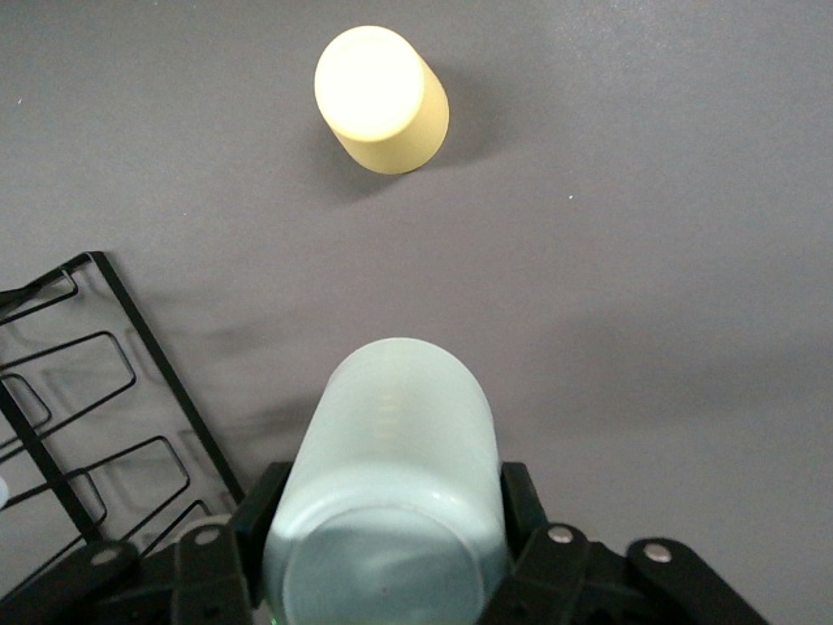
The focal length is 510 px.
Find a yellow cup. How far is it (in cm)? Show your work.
Location: (383, 103)
Edges: (336, 134), (426, 64)
Size in pixels = √((426 - 336)² + (134 - 64)²) = 114 px
Actual size ≈ 5.8 cm
Depth = focal length · actual size / size in pixels = 510 · 5.8 / 114 = 25.9 cm
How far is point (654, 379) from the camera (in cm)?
35.0
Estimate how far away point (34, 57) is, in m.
0.340
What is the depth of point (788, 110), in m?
0.315
